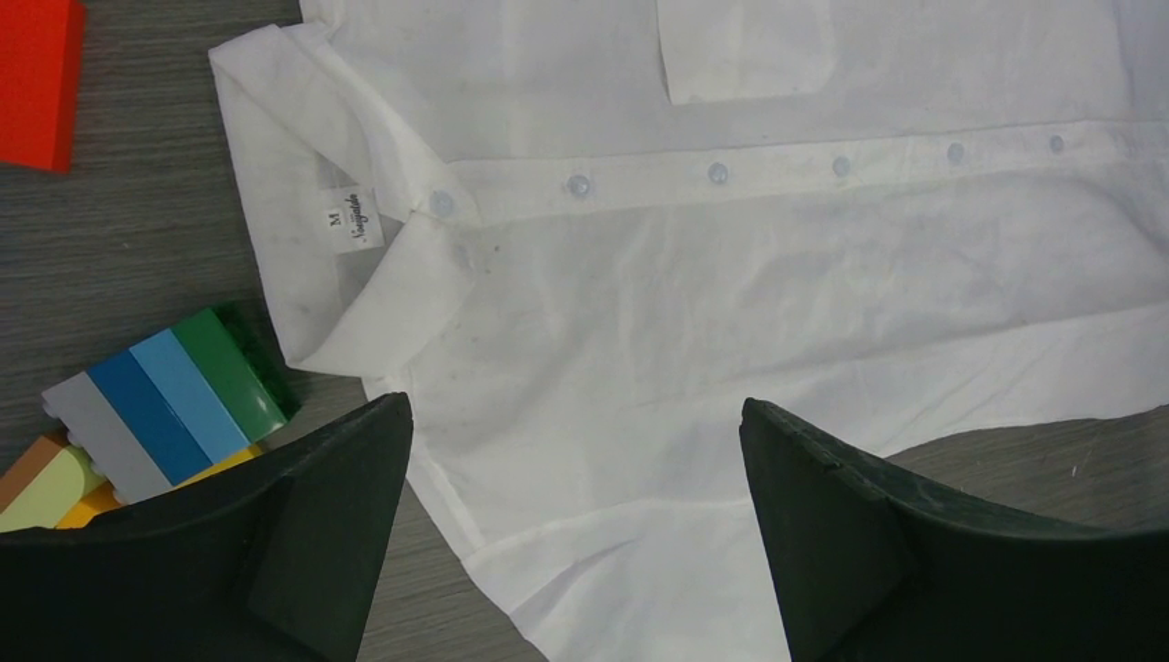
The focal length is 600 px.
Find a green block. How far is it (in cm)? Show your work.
Pixel: (225, 350)
Opposite edges: (200, 313), (278, 427)
Span in pixels = √((278 − 200)² + (427 − 313)²) = 138 px
Real span ≈ 6.2 cm
Distance from the camera = focal length × real span ÷ span in pixels = 600 × 6.2 ÷ 138 = 27.0 cm
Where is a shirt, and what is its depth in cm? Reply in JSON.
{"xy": [622, 214], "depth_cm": 33.6}
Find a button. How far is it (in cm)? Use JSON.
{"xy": [716, 173], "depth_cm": 34.7}
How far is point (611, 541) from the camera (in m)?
0.367
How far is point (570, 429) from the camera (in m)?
0.351
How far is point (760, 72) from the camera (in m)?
0.348
